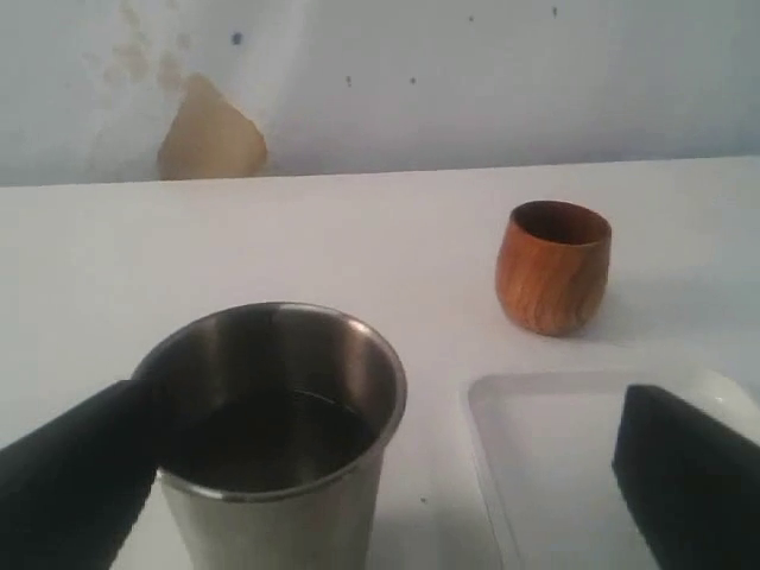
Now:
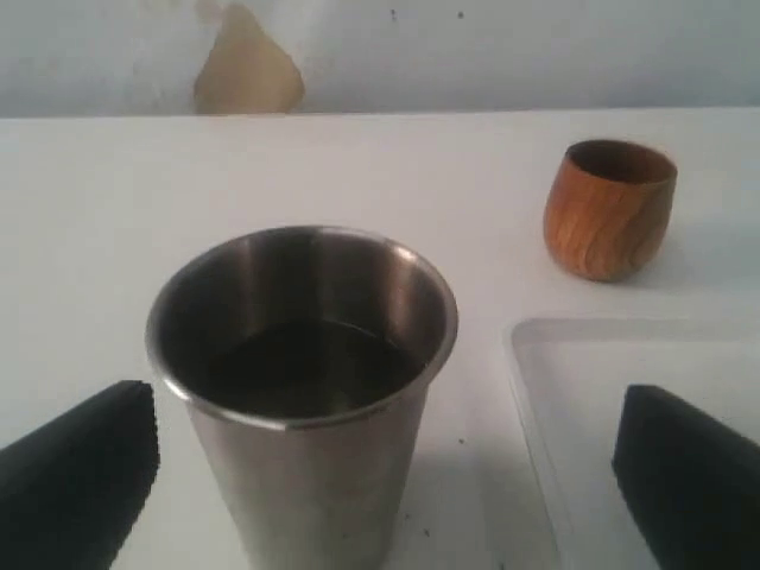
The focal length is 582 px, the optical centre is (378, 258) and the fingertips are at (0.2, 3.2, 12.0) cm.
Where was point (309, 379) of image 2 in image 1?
[277, 450]
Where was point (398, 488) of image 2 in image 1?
[362, 553]
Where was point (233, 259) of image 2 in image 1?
[201, 337]
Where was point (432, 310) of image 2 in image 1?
[384, 379]
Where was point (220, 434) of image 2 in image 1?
[191, 508]
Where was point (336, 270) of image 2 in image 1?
[296, 343]
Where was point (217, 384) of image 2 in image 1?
[189, 454]
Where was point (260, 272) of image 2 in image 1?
[226, 348]
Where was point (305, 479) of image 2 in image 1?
[274, 548]
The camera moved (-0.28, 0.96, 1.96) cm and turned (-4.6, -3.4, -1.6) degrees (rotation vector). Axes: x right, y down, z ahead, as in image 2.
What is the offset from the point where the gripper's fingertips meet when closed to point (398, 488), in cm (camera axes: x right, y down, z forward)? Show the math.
In image 1: (362, 553)
Lens distortion: small, but the parallax is too slight for a reliable depth
Estimated depth: about 20.2 cm
Right of the camera = (x - centre x) * depth / focal length = (398 - 378) * 20.2 / 582 = 0.7 cm
Down from the camera = (y - centre y) * depth / focal length = (488 - 258) * 20.2 / 582 = 8.0 cm
From the fingertips = (right, down, depth) - fingertips = (0.7, 8.0, 20.2) - (0.2, 3.2, 12.0) = (0.5, 4.8, 8.2) cm
Is that point where the fingertips would close? no
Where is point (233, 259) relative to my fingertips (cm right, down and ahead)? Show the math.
In image 1: (201, 337)
Lens distortion: small
Corrected for the turn = (201, 337) rotated by (4.6, 3.4, 1.6) degrees = (238, 285)
Parallax in y = 285 - 259 = 26 px
Pixels from centre = 285 - 258 = 27 px
Depth = (focal length * move down - pixels from centre * move ahead) / parallax = (582 * 0.96 - 27 * 1.96) / 26 = (558.72 - 52.92) / 26 = 505.8 / 26 = 19.5 cm
Right of the camera = (x - centre x) * depth / focal length = (233 - 378) * 19.5 / 582 = -4.9 cm
Down from the camera = (y - centre y) * depth / focal length = (259 - 258) * 19.5 / 582 = 0.0 cm
From the fingertips = (right, down, depth) - fingertips = (-4.9, 0.0, 19.5) - (0.2, 3.2, 12.0) = (-5.1, -3.2, 7.5) cm
Is that point where the fingertips would close? no
